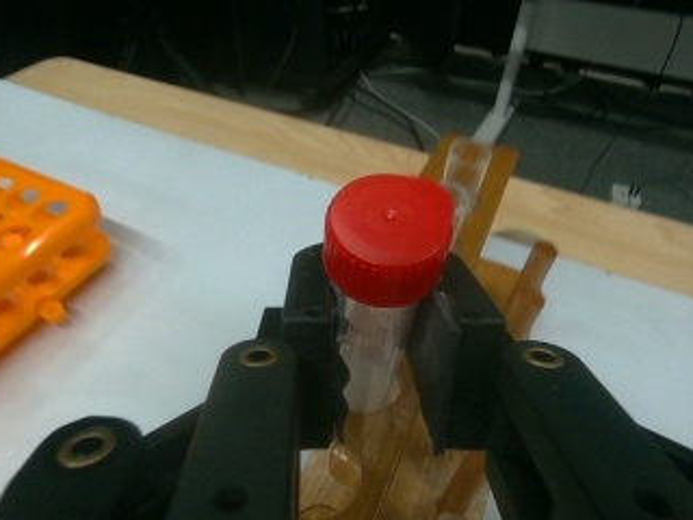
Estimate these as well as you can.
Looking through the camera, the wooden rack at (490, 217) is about 18.6 cm away.
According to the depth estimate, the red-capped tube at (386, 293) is 6.7 cm from the camera.
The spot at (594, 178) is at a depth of 143.3 cm.
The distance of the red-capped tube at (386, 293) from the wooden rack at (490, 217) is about 13.2 cm.
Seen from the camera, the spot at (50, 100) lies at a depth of 41.6 cm.
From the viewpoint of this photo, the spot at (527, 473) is 6.6 cm away.
